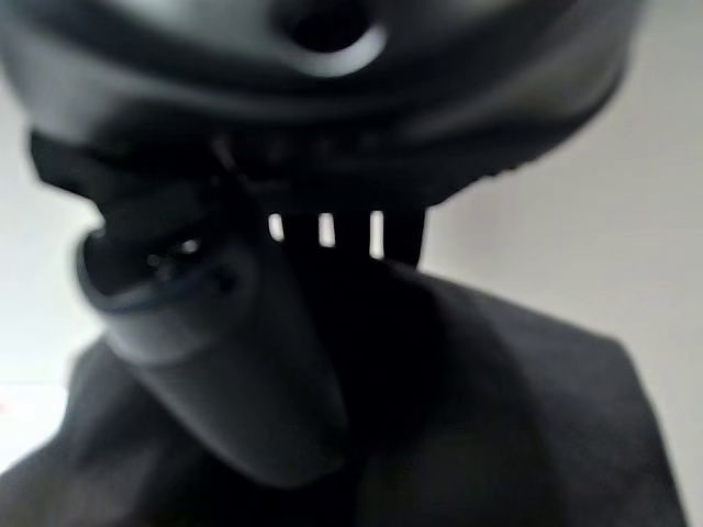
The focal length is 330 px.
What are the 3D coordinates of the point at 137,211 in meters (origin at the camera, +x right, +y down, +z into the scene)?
(-0.040, -0.012, 0.063)

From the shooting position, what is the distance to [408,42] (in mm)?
44

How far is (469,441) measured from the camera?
0.079m

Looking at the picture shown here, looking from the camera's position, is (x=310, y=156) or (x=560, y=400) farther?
(x=560, y=400)

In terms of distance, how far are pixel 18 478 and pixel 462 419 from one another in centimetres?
13.1

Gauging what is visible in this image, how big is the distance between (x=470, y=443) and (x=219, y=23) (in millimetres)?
92

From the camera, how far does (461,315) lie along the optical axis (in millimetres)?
101

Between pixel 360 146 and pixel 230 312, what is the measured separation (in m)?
0.039

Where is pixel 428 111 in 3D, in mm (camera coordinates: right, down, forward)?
(13, -26, 53)

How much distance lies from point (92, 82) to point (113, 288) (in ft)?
0.119

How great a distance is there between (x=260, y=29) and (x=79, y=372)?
11.2cm

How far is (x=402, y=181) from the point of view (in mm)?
70

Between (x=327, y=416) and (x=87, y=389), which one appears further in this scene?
(x=87, y=389)

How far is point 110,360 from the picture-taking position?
10.0 cm

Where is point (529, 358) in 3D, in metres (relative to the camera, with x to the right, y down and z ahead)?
(0.052, 0.024, 0.094)

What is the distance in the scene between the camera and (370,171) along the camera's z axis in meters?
0.066

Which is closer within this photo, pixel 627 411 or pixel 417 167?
pixel 417 167

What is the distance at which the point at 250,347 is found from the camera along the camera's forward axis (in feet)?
0.213

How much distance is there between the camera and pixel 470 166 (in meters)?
0.067

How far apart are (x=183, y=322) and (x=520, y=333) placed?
0.298ft

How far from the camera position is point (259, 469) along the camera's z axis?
76mm
